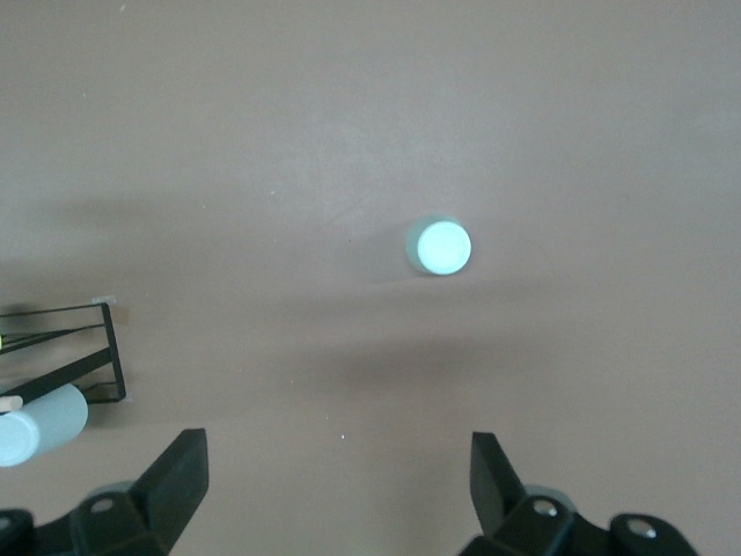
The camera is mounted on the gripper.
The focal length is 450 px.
* **L/R of the light blue cup located at (35, 429) w.r.t. gripper:** Left
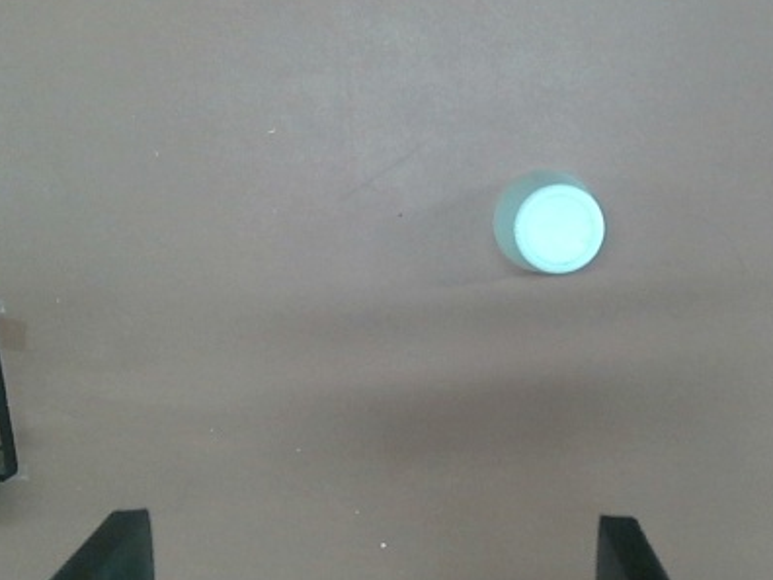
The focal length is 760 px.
* **L/R of the light blue cup located at (547, 221) w.r.t. gripper:** Right
